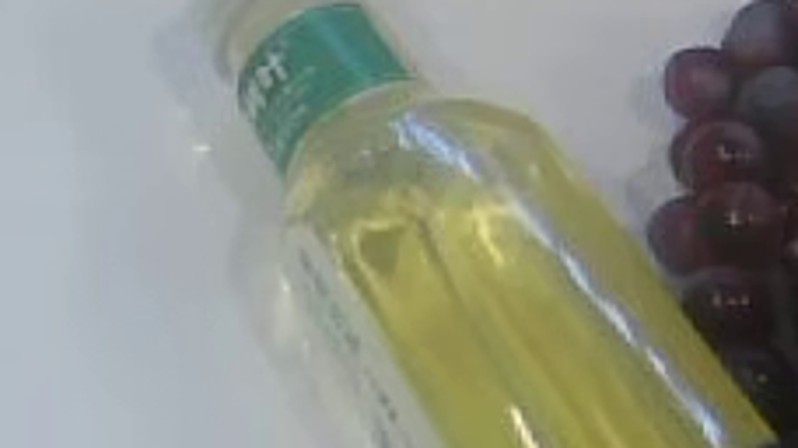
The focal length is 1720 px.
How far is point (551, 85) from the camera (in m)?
0.45
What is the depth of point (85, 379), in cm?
39.9
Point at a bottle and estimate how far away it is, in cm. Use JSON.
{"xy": [554, 421], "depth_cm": 32.1}
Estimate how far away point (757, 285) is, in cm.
37.5
